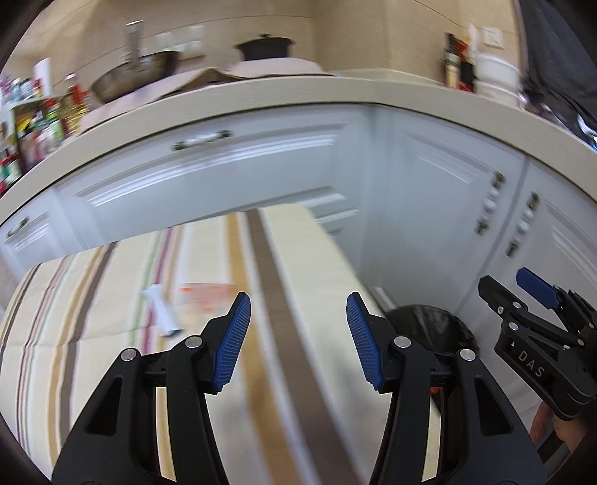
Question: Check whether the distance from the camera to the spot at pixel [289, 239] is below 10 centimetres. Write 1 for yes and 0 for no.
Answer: 0

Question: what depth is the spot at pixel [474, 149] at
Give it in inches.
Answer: 11.5 inches

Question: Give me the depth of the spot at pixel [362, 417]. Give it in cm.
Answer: 13.3 centimetres

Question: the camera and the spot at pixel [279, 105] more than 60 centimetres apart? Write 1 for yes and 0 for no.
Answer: 0

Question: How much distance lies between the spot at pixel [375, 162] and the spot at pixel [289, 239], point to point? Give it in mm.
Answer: 406 millimetres

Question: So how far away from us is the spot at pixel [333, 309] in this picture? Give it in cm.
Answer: 22.2 centimetres

